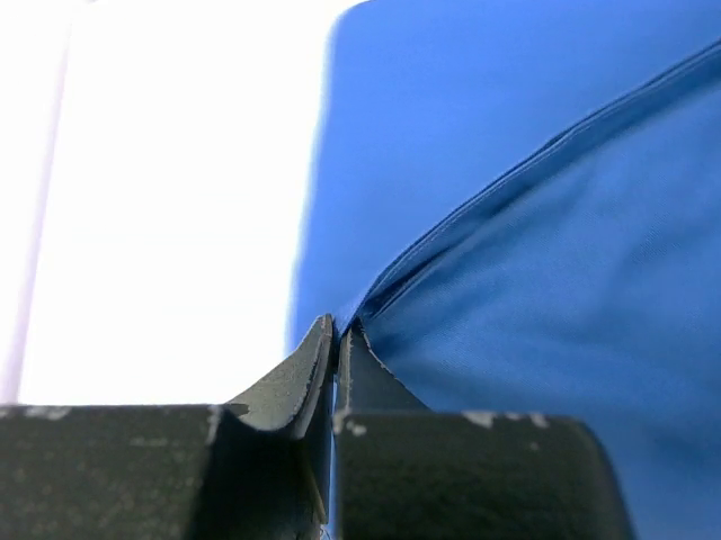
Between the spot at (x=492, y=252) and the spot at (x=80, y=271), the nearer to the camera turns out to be the spot at (x=492, y=252).
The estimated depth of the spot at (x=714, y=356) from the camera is 7.6 inches.
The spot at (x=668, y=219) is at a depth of 8.2 inches.
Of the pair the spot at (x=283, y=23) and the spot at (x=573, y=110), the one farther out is the spot at (x=283, y=23).
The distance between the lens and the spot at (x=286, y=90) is 15.5 inches.
